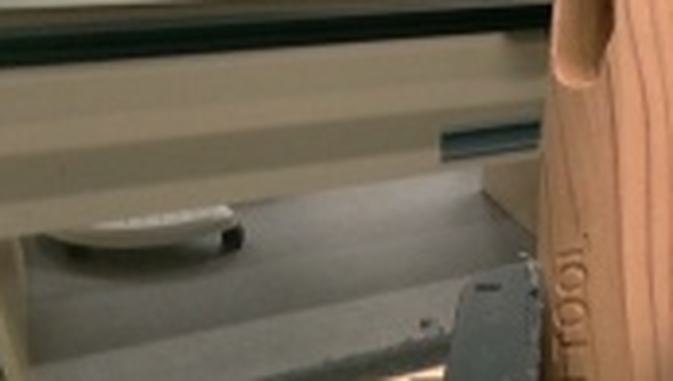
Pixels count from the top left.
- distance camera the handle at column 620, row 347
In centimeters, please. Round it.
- Approximately 8 centimeters.
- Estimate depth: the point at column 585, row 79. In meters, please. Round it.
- Roughly 0.09 meters from the viewpoint.
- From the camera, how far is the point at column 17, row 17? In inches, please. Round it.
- 51 inches or so.
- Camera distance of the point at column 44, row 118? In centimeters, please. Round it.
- It's 140 centimeters away.
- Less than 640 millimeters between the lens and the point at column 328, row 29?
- no
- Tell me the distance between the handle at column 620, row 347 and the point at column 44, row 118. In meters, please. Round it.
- That's roughly 1.40 meters.
